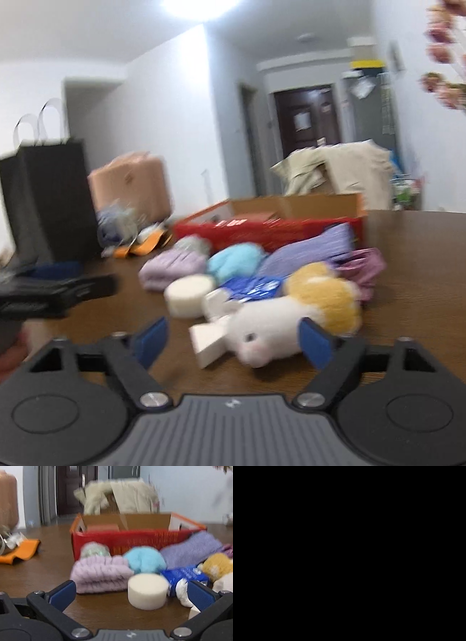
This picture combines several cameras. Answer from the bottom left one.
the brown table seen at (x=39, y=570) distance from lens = 333 mm.
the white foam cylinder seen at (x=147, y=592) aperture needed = 61 mm.
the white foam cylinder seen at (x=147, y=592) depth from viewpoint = 231 mm.
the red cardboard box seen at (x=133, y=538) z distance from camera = 396 mm.
